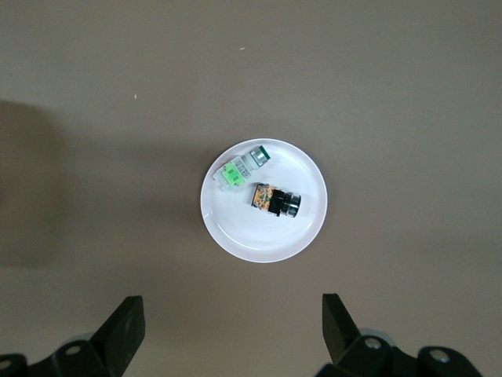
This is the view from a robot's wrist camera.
the plate at x=252, y=233 sideways correction	Right: 1.3cm.
axial distance tip to the plate at x=252, y=233	29.5cm.
